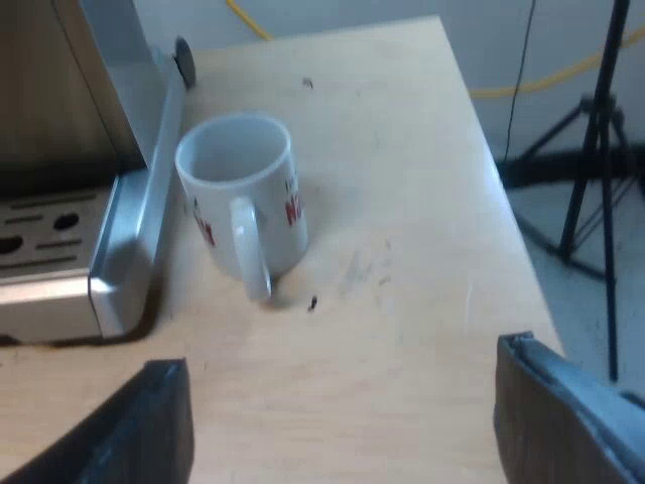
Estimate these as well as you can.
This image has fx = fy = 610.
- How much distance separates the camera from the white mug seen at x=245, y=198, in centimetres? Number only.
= 40.9
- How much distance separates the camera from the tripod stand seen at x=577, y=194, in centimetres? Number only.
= 129.8
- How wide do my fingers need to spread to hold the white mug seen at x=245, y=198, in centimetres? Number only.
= 7.6
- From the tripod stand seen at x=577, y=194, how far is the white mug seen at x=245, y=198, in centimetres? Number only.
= 106.1
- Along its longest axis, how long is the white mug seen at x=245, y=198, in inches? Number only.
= 5.5
